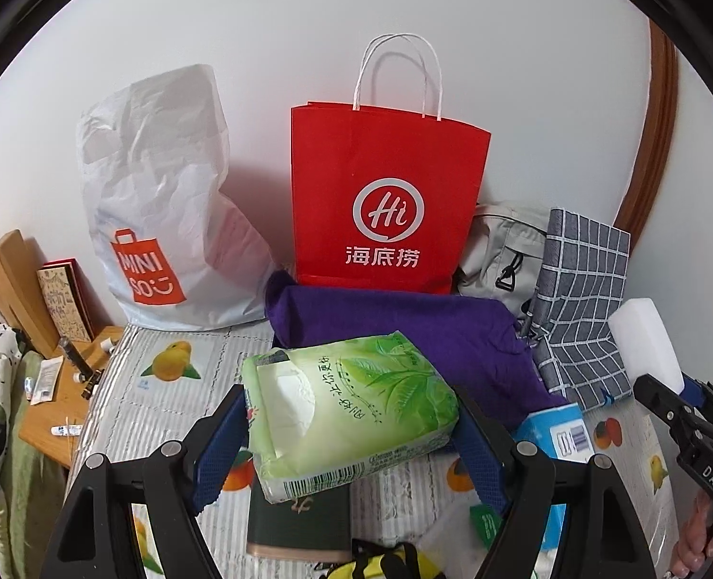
how far away is the dark green book from the camera in this shot
(Use n/a if it's out of view.)
16.3 centimeters
distance camera the red paper bag
(Use n/a if it's out of view.)
33.5 centimeters
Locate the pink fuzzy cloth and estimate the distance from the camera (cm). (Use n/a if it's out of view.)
n/a
Please compute the straight-line distance between the spot at pixel (453,80) and the white plastic bag at (162,209). (Use n/a if it's out of view.)
41.7 centimeters
